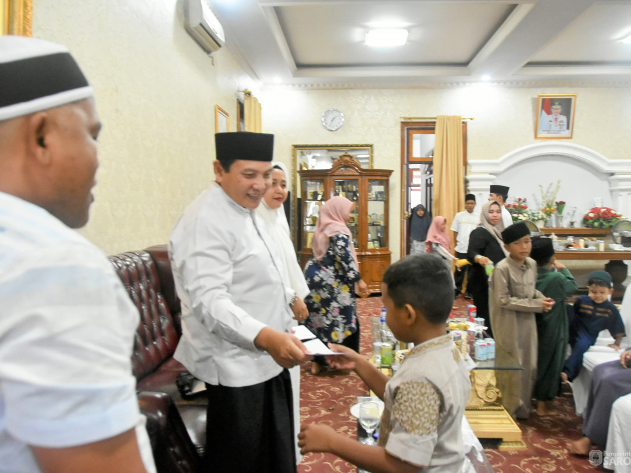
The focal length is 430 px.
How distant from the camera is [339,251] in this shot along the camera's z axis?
3.53 metres

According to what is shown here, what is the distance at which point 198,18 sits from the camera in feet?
12.4

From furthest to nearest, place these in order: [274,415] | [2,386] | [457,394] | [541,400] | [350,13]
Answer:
[350,13], [541,400], [274,415], [457,394], [2,386]

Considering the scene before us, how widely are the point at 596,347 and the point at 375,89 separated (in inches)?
218

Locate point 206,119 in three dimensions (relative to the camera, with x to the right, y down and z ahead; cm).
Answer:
(-111, -120, 450)

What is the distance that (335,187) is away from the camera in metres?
6.90

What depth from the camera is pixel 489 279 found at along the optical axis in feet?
10.0

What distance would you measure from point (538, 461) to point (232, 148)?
235 cm

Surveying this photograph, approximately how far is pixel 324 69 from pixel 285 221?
4.61m

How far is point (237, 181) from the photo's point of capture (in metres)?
1.58

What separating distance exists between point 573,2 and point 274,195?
3812 mm

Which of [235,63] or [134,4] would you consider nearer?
[134,4]

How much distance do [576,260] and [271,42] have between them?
575 cm

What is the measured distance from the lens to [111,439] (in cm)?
44

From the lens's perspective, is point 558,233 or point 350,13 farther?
point 558,233

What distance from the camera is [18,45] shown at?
49 cm

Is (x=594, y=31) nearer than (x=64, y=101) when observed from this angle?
No

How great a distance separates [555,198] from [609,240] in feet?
3.46

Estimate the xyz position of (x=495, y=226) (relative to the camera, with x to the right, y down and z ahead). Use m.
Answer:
(1.79, -0.10, 4.29)

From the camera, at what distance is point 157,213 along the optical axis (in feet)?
11.0

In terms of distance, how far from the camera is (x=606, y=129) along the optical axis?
23.2ft

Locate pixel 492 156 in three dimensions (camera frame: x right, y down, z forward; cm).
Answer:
(297, -134, 721)

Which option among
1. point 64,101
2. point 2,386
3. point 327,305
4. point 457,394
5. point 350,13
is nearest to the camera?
point 2,386
